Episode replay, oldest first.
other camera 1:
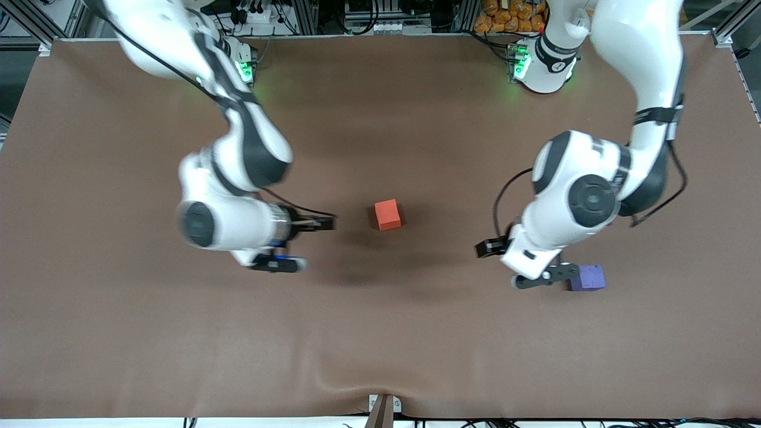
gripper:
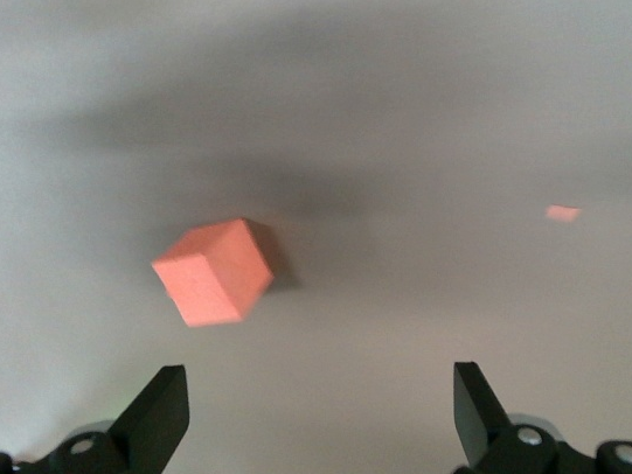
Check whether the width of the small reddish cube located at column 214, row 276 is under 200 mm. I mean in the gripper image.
yes
